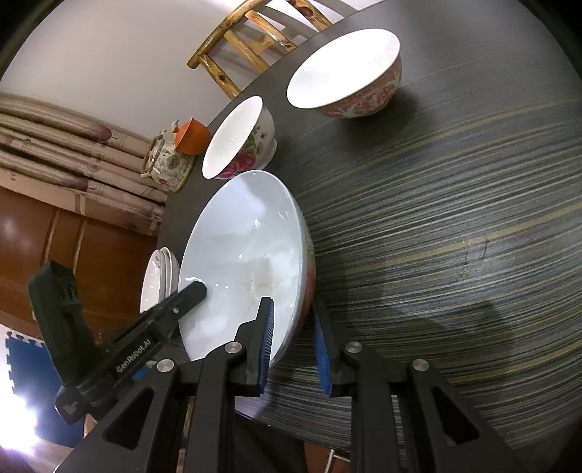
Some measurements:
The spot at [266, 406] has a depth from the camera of 16.0 cm.
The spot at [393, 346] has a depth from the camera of 11.2 cm.
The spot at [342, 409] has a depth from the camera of 11.8 cm.
